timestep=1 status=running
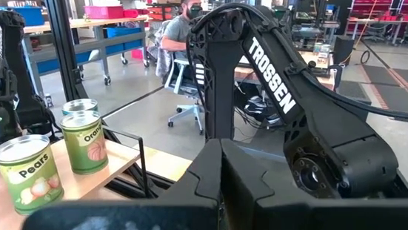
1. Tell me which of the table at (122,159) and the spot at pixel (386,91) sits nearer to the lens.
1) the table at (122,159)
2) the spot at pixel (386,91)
1) the table at (122,159)
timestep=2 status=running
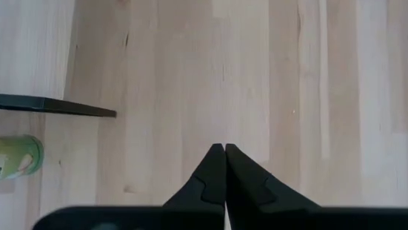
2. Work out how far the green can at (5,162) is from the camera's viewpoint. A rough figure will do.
1ft
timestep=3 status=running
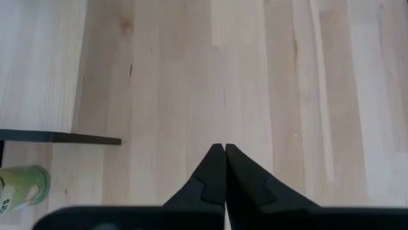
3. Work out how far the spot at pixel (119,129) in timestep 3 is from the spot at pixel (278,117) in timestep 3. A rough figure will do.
1ft
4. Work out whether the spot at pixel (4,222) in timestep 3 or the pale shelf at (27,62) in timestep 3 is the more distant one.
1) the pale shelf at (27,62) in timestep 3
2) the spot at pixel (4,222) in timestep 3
2) the spot at pixel (4,222) in timestep 3
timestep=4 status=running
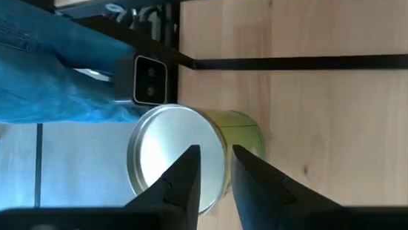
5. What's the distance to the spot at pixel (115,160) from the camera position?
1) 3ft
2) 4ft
2) 4ft
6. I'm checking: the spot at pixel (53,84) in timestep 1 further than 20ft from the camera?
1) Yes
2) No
2) No
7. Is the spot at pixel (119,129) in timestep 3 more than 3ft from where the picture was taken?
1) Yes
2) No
2) No
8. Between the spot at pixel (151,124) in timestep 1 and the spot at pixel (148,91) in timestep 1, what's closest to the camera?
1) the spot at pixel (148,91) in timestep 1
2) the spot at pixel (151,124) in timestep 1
2) the spot at pixel (151,124) in timestep 1
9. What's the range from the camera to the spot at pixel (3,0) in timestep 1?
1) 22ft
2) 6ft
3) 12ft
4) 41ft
3) 12ft
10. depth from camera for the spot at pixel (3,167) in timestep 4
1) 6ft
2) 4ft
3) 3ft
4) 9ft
1) 6ft
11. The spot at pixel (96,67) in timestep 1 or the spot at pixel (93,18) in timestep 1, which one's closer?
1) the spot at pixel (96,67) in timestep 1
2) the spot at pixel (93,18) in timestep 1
2) the spot at pixel (93,18) in timestep 1
